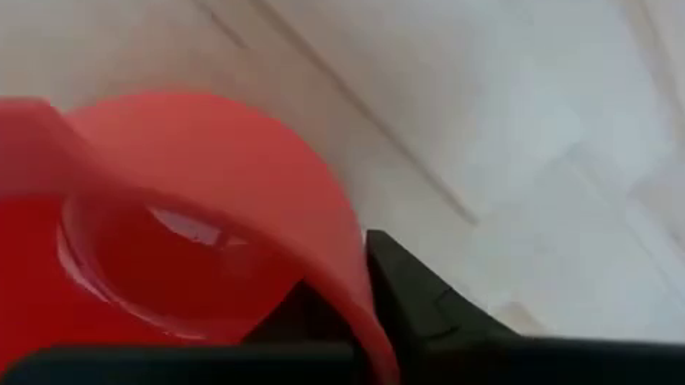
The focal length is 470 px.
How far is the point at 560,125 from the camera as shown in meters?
0.120

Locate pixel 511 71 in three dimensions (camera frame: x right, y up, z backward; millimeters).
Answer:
(39, 29, -111)

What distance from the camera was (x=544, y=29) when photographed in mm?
108

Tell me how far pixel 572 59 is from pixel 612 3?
0.57 inches

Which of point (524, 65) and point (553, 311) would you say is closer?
point (524, 65)

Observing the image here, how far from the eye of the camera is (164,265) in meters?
0.118

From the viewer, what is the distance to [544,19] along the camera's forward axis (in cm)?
10.7

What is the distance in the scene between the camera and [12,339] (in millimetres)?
102

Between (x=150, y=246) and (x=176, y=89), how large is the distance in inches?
1.65

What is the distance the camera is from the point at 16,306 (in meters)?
0.102

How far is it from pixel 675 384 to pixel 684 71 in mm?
112

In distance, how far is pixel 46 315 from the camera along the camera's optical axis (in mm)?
107

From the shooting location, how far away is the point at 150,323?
12.1 cm

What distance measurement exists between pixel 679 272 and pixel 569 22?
3.62 inches

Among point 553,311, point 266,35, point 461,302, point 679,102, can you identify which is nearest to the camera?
point 461,302

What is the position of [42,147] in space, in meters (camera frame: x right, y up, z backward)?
(-0.037, 0.006, -0.055)

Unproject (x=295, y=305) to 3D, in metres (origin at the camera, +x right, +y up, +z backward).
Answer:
(-0.007, -0.017, -0.070)

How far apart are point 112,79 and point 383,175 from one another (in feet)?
0.214

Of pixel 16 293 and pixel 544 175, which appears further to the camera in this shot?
pixel 544 175

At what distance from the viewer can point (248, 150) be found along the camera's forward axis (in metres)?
0.100

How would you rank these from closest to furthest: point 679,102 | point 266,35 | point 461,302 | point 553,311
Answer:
point 461,302 < point 266,35 < point 679,102 < point 553,311

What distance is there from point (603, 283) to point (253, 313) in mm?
104

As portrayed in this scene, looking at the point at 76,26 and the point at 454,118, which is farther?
the point at 454,118
